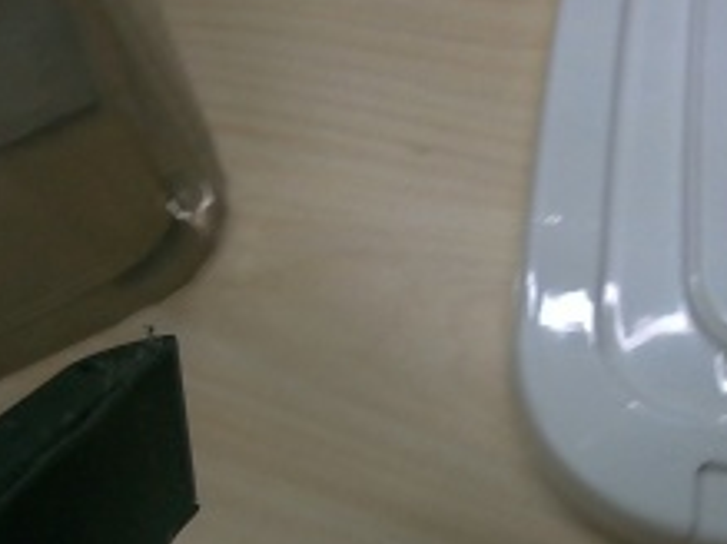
From the look of it, point (154, 233) is 20 centimetres from the camera.
The 3D distance between point (363, 91) and point (58, 8) comes to 11 centimetres.
Between point (313, 492) and point (479, 38), the greater distance from the camera belongs to point (479, 38).
The distance between the lens and point (94, 111) is 22 centimetres.
Seen from the camera, point (58, 8) lies further off than point (363, 91) by about 4 centimetres.
